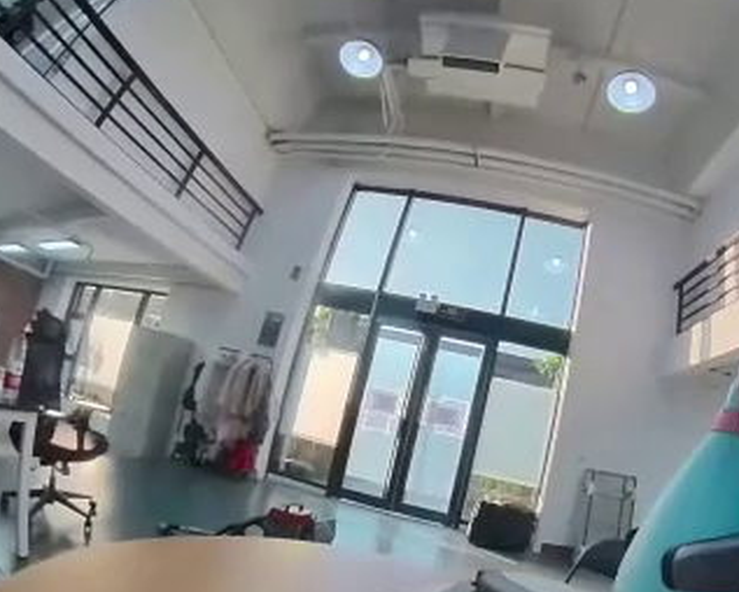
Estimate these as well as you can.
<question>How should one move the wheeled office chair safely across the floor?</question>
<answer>Hold it by the backrest and roll it slowly, keeping its casters clear of items on the floor.</answer>
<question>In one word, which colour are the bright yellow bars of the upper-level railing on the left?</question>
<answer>Black.</answer>
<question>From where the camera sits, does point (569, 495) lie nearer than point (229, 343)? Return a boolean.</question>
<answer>true</answer>
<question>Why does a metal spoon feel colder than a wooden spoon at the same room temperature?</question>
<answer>Metal conducts heat away from the hand more quickly than wood does.</answer>
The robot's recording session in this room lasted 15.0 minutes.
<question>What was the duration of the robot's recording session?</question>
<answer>15.0 minutes.</answer>
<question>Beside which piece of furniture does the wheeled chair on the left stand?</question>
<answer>Next to a desk.</answer>
